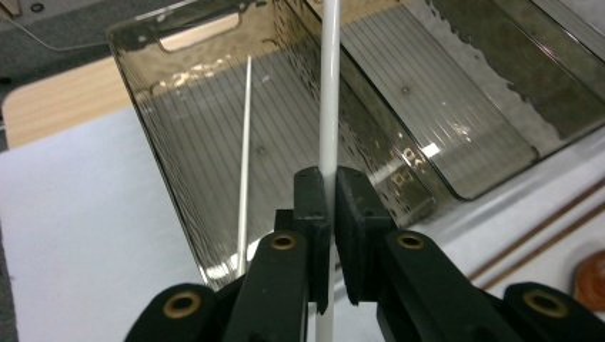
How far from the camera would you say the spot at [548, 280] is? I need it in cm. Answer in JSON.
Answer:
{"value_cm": 25.8}
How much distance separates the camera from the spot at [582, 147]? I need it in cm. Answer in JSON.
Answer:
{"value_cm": 30.8}
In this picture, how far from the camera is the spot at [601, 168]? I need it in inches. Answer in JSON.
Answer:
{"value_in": 11.8}
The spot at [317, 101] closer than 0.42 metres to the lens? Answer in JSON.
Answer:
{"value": true}
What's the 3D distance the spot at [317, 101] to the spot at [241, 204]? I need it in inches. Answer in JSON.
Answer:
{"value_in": 5.2}
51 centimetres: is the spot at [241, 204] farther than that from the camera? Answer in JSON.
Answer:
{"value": false}
